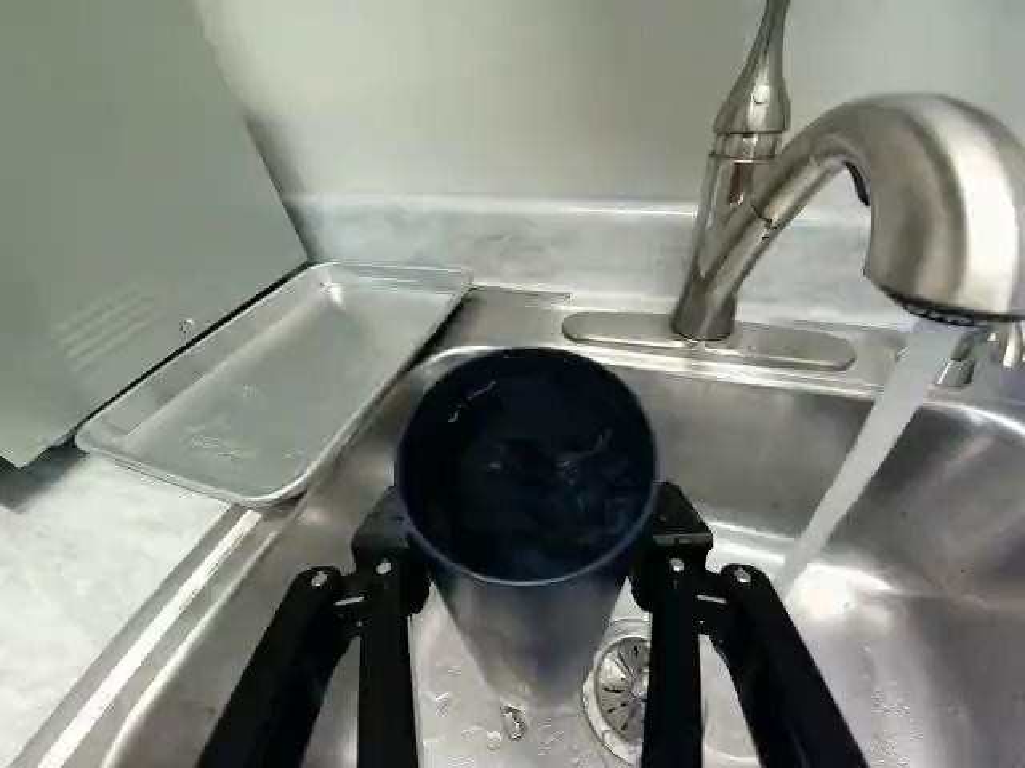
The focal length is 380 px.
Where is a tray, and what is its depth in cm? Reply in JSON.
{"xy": [281, 384], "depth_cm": 36.3}
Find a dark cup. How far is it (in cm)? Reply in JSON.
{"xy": [529, 480], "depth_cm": 16.9}
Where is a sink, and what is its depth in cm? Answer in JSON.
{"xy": [961, 512], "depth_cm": 31.5}
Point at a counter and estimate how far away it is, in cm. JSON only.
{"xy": [104, 551], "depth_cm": 26.5}
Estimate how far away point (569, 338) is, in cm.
39.1
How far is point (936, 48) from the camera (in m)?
0.27
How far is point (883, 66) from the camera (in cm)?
28.4
